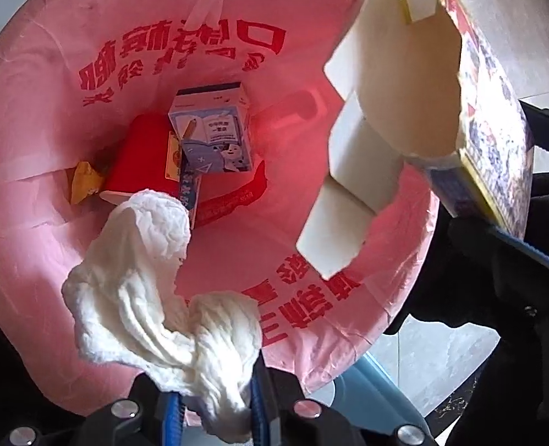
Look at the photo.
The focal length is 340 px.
**Question:** Find the depth of the small blue-white carton at (x=212, y=130). Write numbers in words.
**Answer:** thirty centimetres

**Question:** Tell me how far into the scene the red cup at (x=140, y=158) sits, measured from the camera. Write numbers in words.
**Answer:** twenty-nine centimetres

**Question:** Depth of the point at (x=437, y=299) minus depth of the pink bag at (x=42, y=130)? Write numbers in words.
**Answer:** thirteen centimetres

**Question:** Is the crumpled white tissue at (x=140, y=295) or is the point at (x=110, y=95) the farther one from the camera?
**Answer:** the point at (x=110, y=95)

